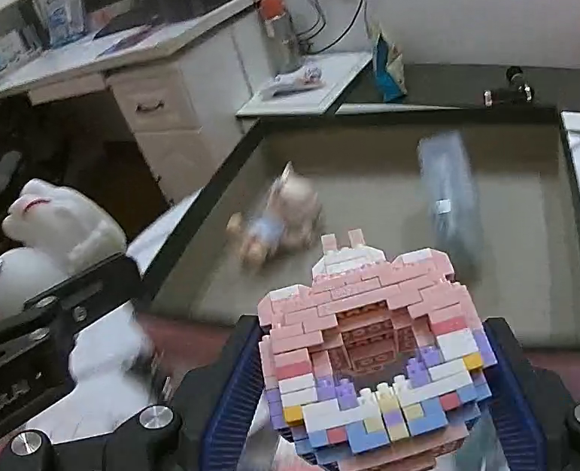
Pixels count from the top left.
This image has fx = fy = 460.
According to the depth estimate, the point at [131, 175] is 223.3 centimetres from the camera.
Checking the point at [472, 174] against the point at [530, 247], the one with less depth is the point at [530, 247].
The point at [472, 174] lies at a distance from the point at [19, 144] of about 196.0 centimetres.
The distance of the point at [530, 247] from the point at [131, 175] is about 219.2 centimetres.
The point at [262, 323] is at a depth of 10.9 centimetres.
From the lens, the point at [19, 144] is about 175.1 centimetres away.
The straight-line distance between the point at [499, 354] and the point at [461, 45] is 135.9 centimetres.
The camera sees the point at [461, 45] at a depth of 122.7 centimetres.
